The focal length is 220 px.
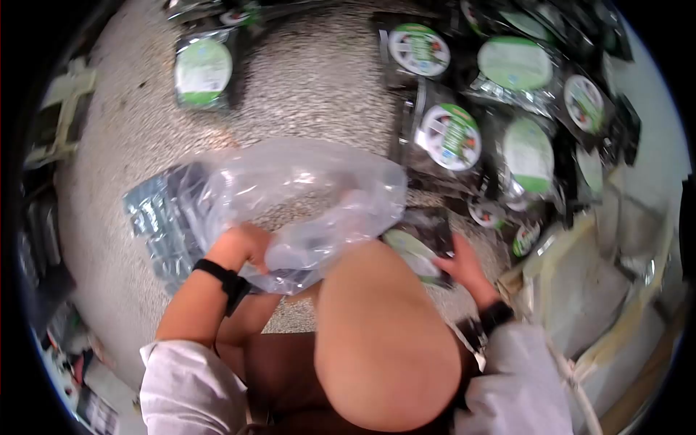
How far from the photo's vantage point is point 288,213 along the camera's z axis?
0.550 meters

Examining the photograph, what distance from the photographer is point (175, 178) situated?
1.043 feet

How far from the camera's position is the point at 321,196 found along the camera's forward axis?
54.1 cm

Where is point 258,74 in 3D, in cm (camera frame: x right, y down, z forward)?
(-23.3, -36.4, 38.8)

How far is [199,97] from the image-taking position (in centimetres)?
33.4

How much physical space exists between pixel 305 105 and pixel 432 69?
0.297m

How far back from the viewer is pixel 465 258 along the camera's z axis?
0.398m

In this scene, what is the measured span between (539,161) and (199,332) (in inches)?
25.65

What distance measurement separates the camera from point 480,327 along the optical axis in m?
0.354

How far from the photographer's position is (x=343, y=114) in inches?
18.08

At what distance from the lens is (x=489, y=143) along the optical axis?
0.376 meters

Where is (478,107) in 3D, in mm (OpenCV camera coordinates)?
(264, -269, 381)

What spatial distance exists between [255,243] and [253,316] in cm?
16.9

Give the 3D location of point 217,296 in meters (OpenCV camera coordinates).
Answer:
(-0.183, 0.086, 0.239)

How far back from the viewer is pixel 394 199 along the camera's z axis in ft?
1.161
